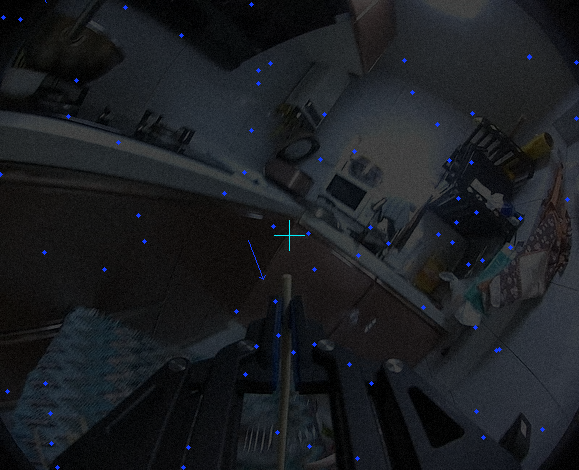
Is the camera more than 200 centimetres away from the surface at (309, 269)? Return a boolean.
False

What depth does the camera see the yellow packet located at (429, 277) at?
119.9 centimetres

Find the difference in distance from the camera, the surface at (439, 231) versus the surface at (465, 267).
39.6 centimetres

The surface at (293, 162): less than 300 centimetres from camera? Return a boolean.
True

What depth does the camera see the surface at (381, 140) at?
140.4 centimetres

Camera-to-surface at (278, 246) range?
106.0 centimetres

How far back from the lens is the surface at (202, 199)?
46.9 centimetres

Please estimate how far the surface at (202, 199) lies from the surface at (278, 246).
62.1 centimetres

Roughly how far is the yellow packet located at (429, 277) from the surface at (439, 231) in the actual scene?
32.7 centimetres

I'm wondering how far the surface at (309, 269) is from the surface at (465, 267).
81.1 centimetres

